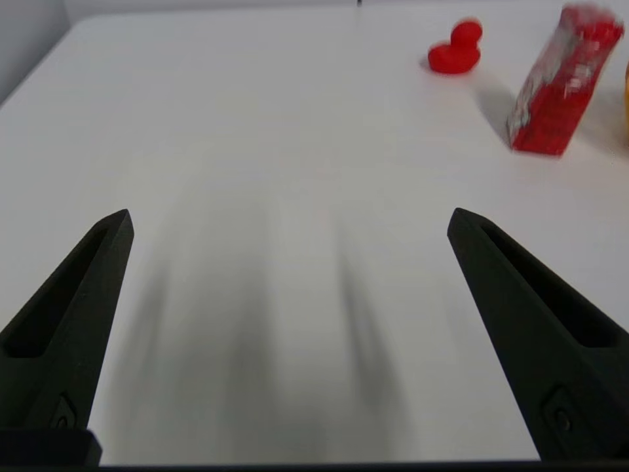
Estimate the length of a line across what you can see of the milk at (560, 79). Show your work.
Real size ≈ 4.5 cm
Edges: (533, 66), (591, 95)
Size in pixels = √((591 − 533)² + (95 − 66)²) = 65 px
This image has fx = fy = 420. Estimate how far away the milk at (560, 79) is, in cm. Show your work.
Distance = focal length × real size / size in pixels = 420 × 4.5 / 65 = 29.1 cm
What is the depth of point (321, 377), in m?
0.193
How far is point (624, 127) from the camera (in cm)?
32.7
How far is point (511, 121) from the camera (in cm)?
32.3
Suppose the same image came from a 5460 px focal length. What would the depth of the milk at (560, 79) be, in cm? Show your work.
Distance = focal length × real size / size in pixels = 5460 × 4.5 / 65 = 378.0 cm
